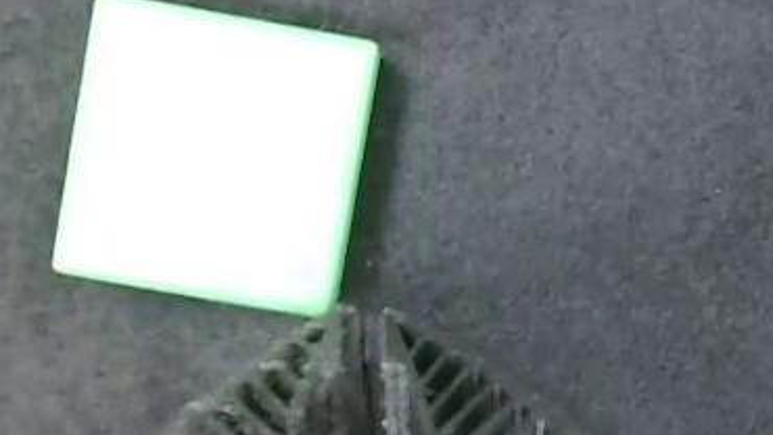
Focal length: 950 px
Query: For my lab report, what is the width of the green square at (218,151)? Answer in centimetres.
Result: 3.6 cm
Query: How far away does the green square at (218,151) sit from the point where this was shot? Answer in centimetres.
Result: 12.0 cm
